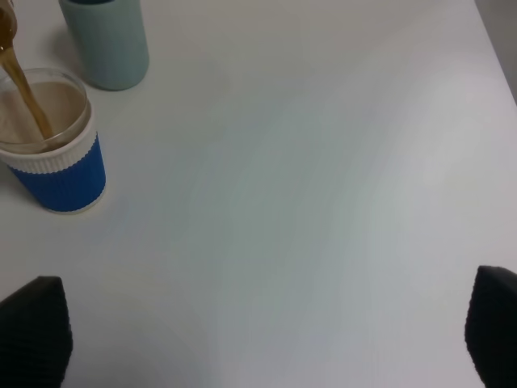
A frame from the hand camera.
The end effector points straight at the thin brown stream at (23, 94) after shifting 152mm left and 15mm up.
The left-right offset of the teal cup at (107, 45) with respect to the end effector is 130mm left.
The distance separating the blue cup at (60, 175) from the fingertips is 261mm.
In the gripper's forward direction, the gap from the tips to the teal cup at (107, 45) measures 333mm.
